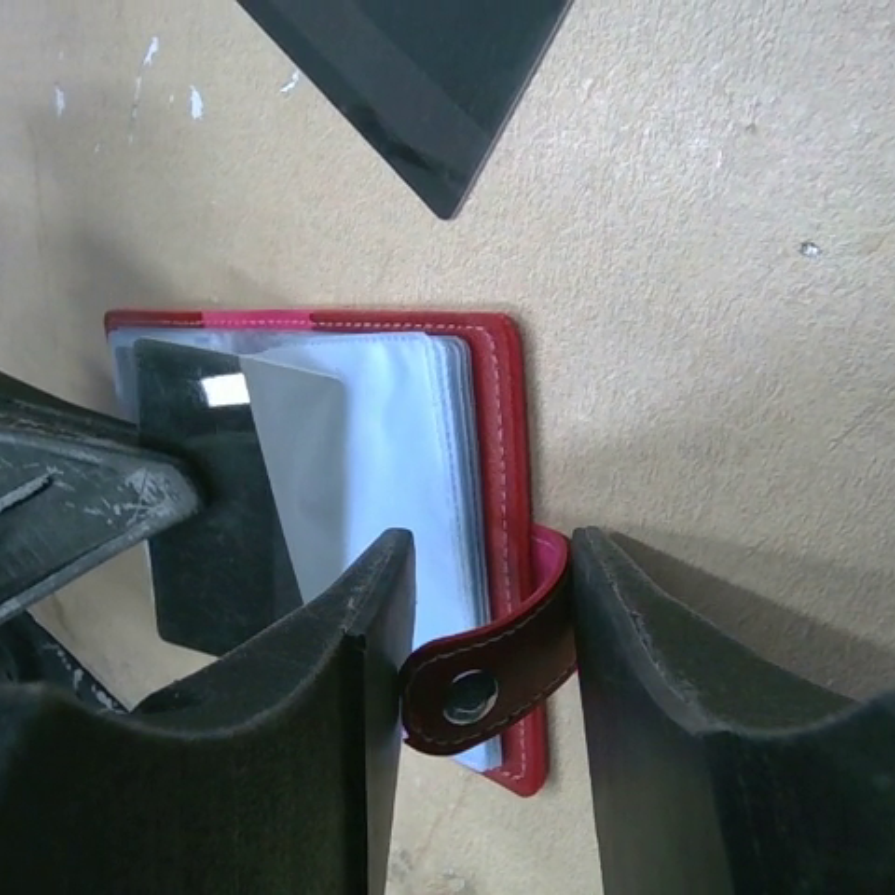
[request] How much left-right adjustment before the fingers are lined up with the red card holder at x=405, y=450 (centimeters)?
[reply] 1.7 cm left
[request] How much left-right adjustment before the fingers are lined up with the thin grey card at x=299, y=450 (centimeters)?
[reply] 4.4 cm left
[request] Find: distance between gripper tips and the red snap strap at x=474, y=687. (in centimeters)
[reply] 3.0 cm
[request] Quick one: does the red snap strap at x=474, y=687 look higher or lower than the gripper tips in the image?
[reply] lower
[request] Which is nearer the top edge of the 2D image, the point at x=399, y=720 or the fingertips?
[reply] the fingertips
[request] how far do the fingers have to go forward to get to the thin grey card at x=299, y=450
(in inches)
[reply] 1.4 in
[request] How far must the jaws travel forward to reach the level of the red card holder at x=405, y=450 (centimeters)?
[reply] 2.2 cm
